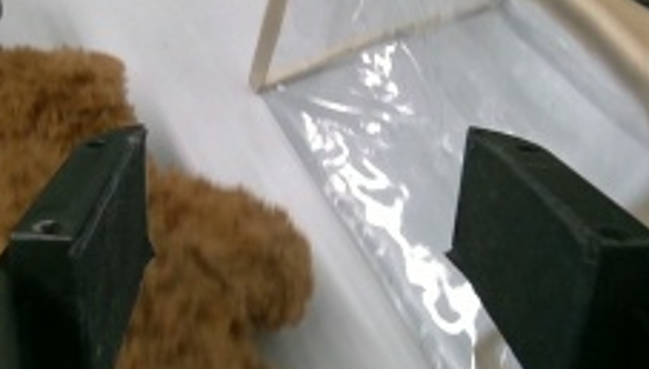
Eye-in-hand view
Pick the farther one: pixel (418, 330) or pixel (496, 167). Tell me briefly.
That would be pixel (418, 330).
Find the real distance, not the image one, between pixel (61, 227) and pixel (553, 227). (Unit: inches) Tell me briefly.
Approximately 2.3 inches.
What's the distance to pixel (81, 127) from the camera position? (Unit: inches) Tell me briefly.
The depth is 9.5 inches.
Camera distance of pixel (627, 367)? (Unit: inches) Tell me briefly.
I'd estimate 3.1 inches.
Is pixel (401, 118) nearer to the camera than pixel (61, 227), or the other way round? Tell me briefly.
Pixel (61, 227).
